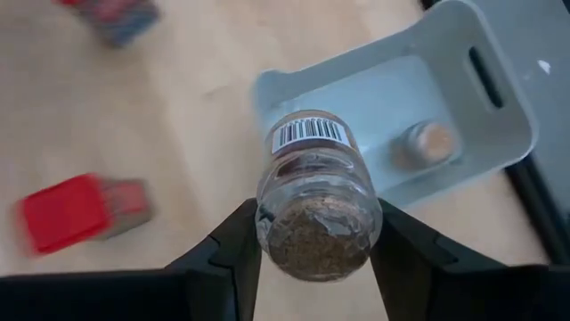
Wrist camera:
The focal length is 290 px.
**The jar and the grey bin: which of them is farther from the lens? Tell me briefly.**
The grey bin is the more distant one.

**Does the width of the jar exceed 2 cm? Answer yes or no.**
yes

